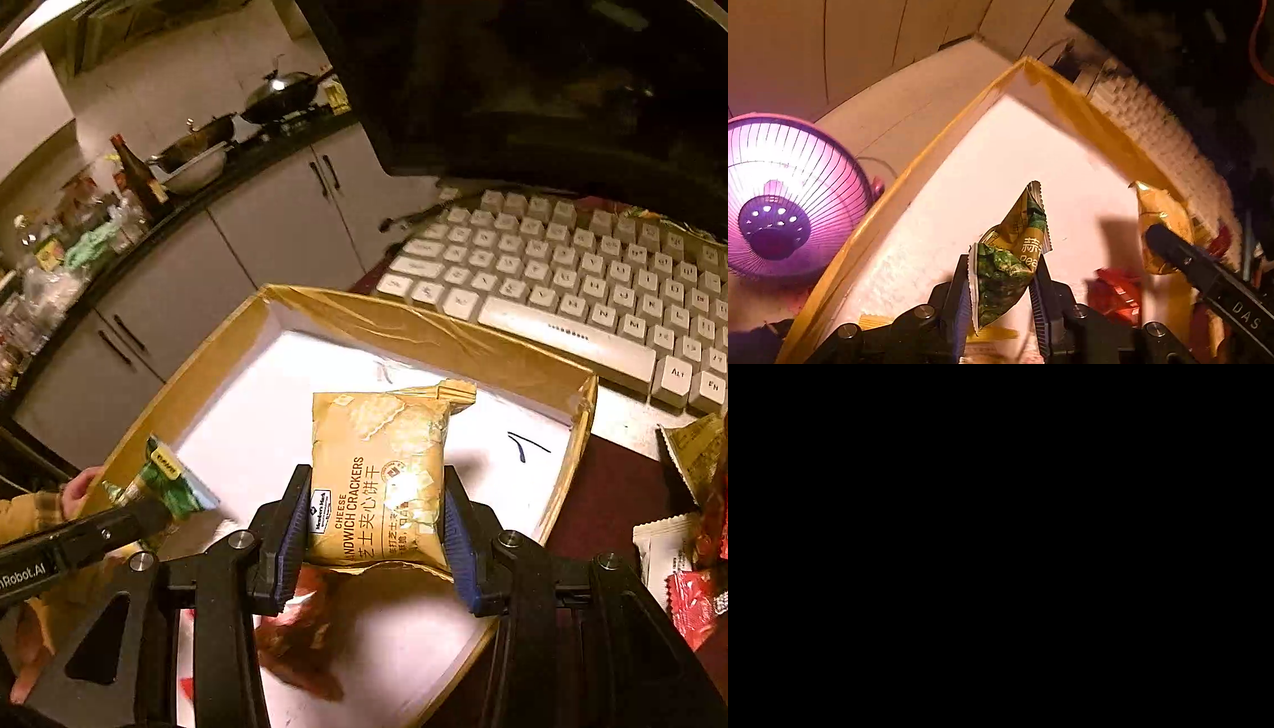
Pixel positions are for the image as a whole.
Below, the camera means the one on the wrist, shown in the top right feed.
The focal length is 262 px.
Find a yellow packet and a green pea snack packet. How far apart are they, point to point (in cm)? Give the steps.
Yellow packet: at (1163, 208), depth ≈ 16.1 cm
Green pea snack packet: at (1011, 260), depth ≈ 9.6 cm
Gap across the image ≈ 11.2 cm
Depth gap = 16.1 - 9.6 = 6.5 cm
Distance = √(gap across the image² + depth gap²) = √(11.2² + 6.5²) = 12.9 cm
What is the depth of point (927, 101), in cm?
114.5
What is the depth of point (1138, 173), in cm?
24.7
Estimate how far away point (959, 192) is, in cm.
16.5
